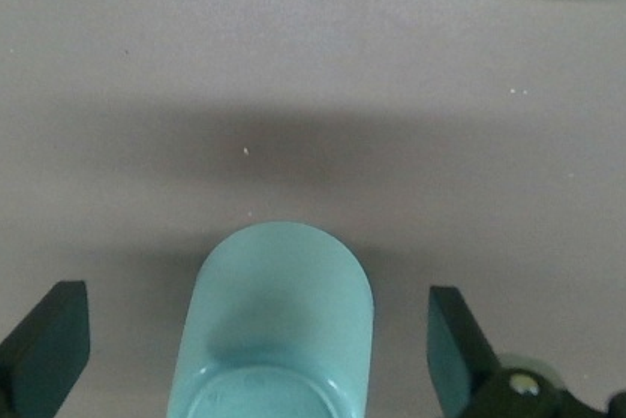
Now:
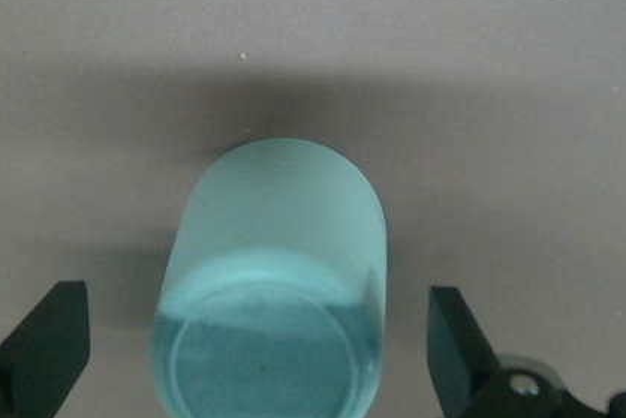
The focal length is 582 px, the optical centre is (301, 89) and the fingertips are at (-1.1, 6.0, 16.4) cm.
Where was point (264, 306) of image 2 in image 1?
[264, 385]
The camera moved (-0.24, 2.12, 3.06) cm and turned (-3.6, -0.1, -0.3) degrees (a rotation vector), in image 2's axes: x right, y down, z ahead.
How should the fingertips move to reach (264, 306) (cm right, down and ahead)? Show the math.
Same point in image 1: (264, 385)
Lens distortion: small
Without the rotation = (264, 385) rotated by (3.6, 0.1, 0.3) degrees = (265, 340)
Parallax in y = 340 - 306 = 34 px
Pixels from centre = 340 - 89 = 251 px
Depth = (focal length · move down - pixels from centre · move ahead) / parallax = (582 · 2.12 - 251 · 3.06) / 34 = (1233.84 - 768.06) / 34 = 465.78 / 34 = 13.7 cm
Right of the camera = (x - centre x) · depth / focal length = (264 - 301) · 13.7 / 582 = -0.9 cm
Down from the camera = (y - centre y) · depth / focal length = (306 - 89) · 13.7 / 582 = 5.1 cm
From the fingertips = (right, down, depth) - fingertips = (-0.9, 5.1, 13.7) - (-1.1, 6.0, 16.4) = (0.2, -0.9, -2.7) cm
Between the fingers? maybe
